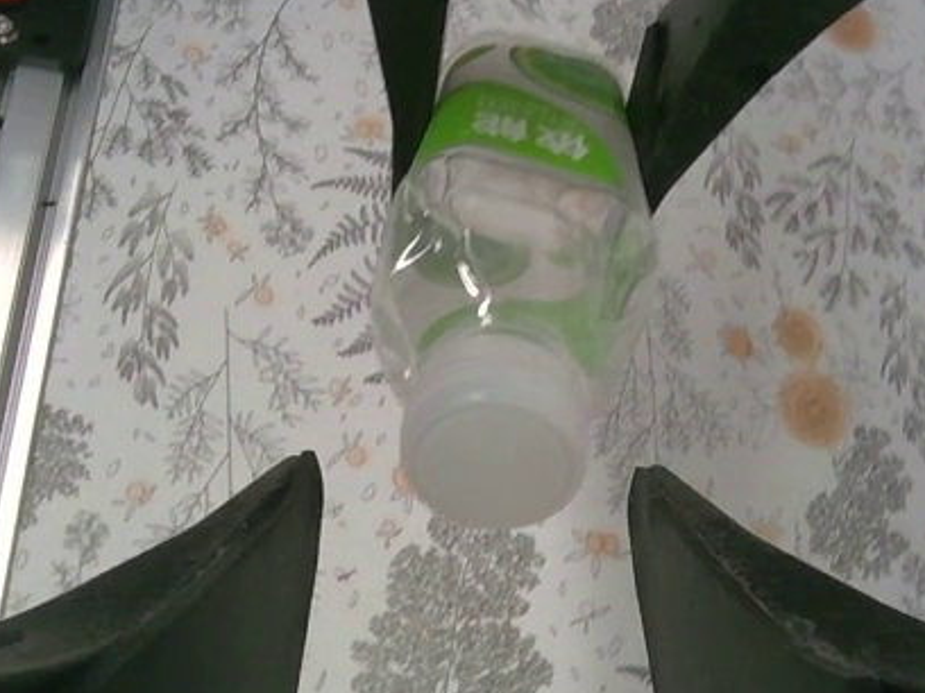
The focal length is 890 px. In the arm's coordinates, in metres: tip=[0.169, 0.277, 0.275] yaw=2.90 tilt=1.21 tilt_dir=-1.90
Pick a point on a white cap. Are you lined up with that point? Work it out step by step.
White cap: pixel (486, 454)
Going straight down, the gripper lands at: (474, 484)
Gap right in the picture ≈ 0.001 m
Gap up in the picture ≈ 0.004 m
Picture right, in the arm's axes = (cos(yaw), sin(yaw)) = (cos(2.90), sin(2.90)) = (-0.971, 0.239)
Picture up, in the arm's axes = (-sin(yaw), cos(yaw)) = (-0.239, -0.971)
Move = gap right × picture right + gap up × picture up = 0.001 × (-0.971, 0.239) + 0.004 × (-0.239, -0.971) = (-0.002, -0.004) m
Goal = tip + move = (0.169, 0.277) + (-0.002, -0.004) = (0.167, 0.273) m
Length of the move = √((-0.002)² + (-0.004)²) = 0.004 m
Lined up (within 0.02 m)? 0.004 < 0.02, so yes
